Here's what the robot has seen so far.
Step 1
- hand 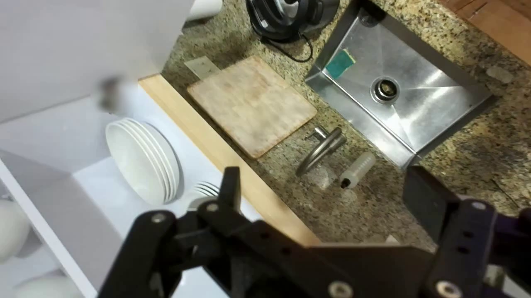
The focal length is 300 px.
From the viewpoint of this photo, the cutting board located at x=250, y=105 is 114.1 cm away.
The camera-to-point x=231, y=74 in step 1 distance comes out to 120.2 cm.
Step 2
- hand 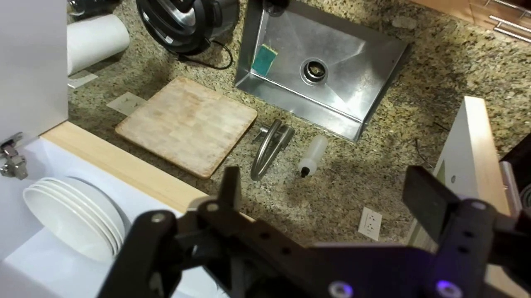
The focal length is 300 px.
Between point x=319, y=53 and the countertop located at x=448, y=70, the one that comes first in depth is the countertop located at x=448, y=70.
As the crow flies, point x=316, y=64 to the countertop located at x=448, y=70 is 46.8 cm.
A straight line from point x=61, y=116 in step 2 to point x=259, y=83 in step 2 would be 75.4 cm long.
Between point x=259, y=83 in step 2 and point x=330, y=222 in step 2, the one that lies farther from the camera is point x=259, y=83 in step 2.
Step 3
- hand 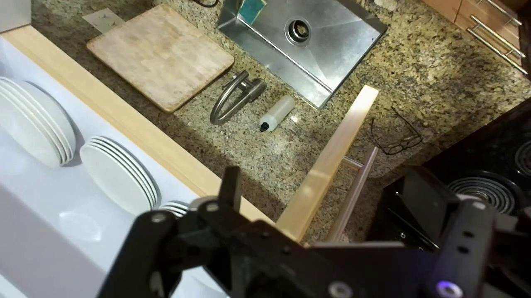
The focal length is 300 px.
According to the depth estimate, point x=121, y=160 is 64.8 cm from the camera.
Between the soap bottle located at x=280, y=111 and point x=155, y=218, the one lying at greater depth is the soap bottle located at x=280, y=111.
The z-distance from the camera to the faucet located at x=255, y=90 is 118.6 cm.
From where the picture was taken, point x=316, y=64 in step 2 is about 117.2 cm away.
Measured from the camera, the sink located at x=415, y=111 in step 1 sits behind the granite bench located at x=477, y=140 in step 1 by 23.7 cm.
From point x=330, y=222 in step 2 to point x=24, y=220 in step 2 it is 83.0 cm.
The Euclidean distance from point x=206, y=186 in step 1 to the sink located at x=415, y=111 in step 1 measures 85.9 cm.
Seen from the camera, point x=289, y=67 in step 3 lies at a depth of 124.1 cm.
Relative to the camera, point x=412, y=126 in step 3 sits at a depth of 100.7 cm.
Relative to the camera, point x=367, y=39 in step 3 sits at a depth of 105.8 cm.
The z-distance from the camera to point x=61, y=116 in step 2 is 66.8 cm.
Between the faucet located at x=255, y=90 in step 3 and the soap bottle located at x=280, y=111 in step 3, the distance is 14.5 cm.
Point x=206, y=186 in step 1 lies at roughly 68.7 cm from the camera.
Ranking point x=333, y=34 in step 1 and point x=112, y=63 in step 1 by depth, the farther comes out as point x=333, y=34 in step 1.
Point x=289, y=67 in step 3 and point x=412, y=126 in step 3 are 52.7 cm apart.
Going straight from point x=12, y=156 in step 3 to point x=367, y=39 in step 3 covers 112.1 cm.
